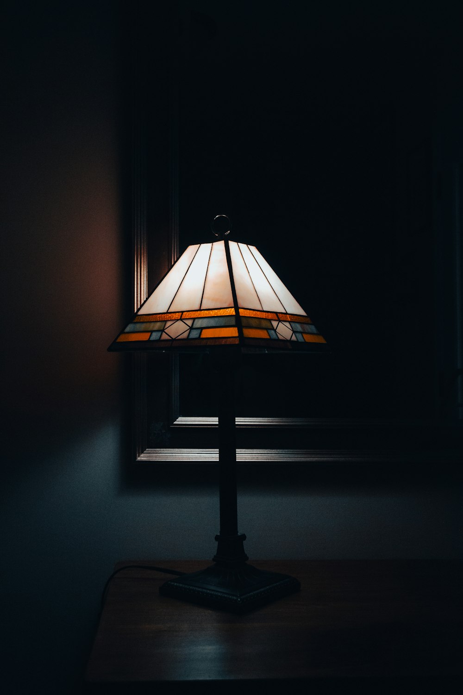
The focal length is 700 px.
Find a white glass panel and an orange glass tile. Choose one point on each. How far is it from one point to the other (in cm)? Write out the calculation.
White glass panel: at (169, 283), depth ≈ 100.7 cm
Orange glass tile: at (209, 312), depth ≈ 91.6 cm
Difference in the image plane ≈ 7.6 cm
Depth difference = 100.7 − 91.6 = 9.1 cm
Distance = √(difference in the image plane² + depth difference²) = √(7.6² + 9.1²) = 11.9 cm
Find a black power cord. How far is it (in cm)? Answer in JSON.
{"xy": [136, 568], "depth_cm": 113.6}
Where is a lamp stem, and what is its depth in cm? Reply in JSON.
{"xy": [228, 472], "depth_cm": 101.1}
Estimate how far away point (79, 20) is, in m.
1.282
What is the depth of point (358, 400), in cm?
126.0
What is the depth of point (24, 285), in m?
1.212
